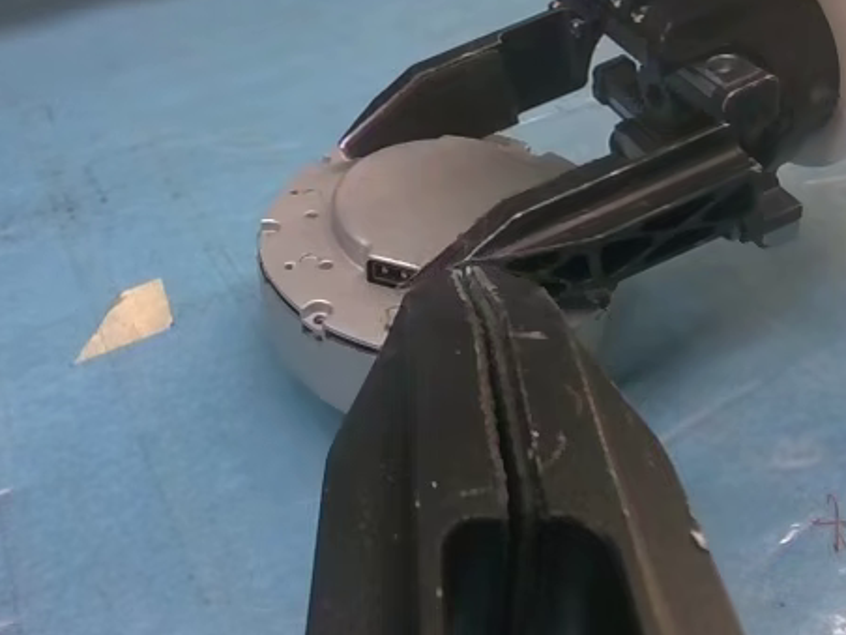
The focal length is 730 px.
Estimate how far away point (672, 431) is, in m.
0.176
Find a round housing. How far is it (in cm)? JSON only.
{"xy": [345, 313], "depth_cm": 16.2}
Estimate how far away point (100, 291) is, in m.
0.234
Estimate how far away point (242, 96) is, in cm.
34.2
